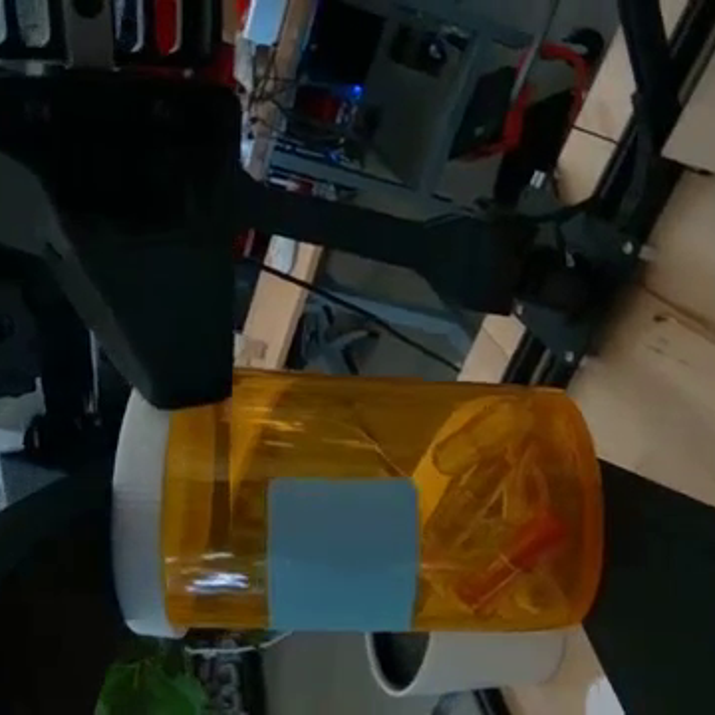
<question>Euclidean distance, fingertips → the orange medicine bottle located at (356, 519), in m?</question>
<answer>Roughly 0.023 m.</answer>
